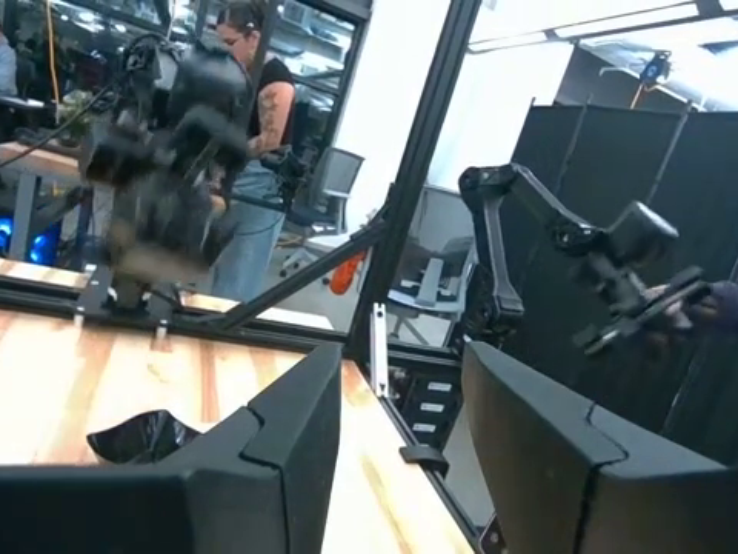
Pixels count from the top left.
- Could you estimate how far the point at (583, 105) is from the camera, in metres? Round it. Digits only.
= 2.51
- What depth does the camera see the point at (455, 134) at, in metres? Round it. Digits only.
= 3.82
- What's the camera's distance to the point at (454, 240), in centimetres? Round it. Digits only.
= 246
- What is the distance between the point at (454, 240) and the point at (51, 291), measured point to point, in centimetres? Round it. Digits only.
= 197
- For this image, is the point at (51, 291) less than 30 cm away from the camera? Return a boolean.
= false
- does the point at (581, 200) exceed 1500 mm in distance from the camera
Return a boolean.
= true
